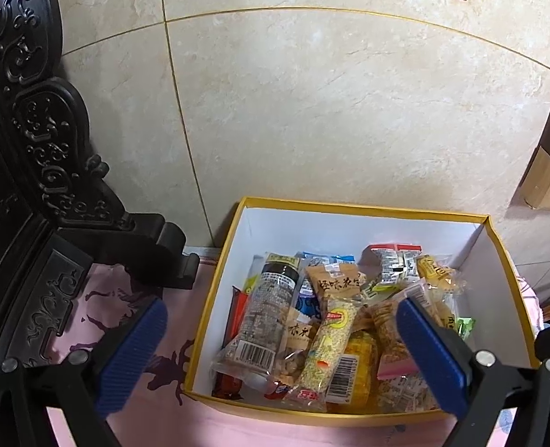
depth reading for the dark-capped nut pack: 27.6 cm
